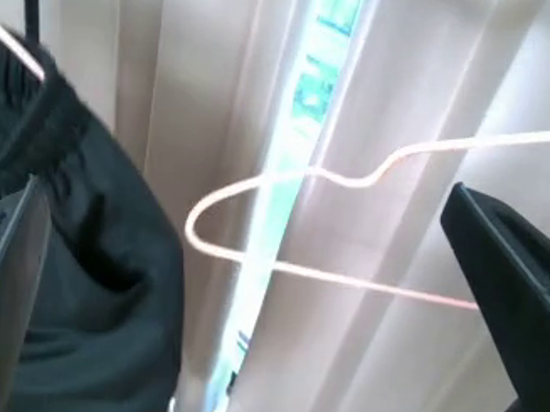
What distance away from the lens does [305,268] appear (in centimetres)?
77.6

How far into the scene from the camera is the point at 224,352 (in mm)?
1059

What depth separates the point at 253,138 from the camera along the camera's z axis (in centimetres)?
82.6

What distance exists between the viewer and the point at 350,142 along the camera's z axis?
0.68 m

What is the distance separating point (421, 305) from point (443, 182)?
0.499 feet

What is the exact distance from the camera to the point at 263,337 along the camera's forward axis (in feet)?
2.83

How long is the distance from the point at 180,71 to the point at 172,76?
0.086 feet

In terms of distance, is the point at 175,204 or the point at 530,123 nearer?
the point at 530,123

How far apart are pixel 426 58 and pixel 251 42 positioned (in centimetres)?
27.3

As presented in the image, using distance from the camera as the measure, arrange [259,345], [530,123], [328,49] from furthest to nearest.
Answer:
[259,345]
[328,49]
[530,123]

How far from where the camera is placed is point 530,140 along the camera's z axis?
53.2cm

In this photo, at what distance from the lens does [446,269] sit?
0.63 meters

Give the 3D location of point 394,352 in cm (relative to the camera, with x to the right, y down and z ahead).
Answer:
(15.1, 19.0, 71.2)

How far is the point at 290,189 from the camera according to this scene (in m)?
0.80

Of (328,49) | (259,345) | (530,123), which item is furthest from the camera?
(259,345)

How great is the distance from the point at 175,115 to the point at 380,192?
0.41m

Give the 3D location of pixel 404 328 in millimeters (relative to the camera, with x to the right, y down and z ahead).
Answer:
(159, 154, 690)

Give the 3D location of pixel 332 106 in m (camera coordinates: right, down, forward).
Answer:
(0.067, -0.122, 0.683)

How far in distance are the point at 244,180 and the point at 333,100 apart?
234mm

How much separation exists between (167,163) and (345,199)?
15.89 inches

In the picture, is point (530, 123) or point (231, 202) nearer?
point (530, 123)

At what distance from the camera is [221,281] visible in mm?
985

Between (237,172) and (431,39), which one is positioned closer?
(431,39)
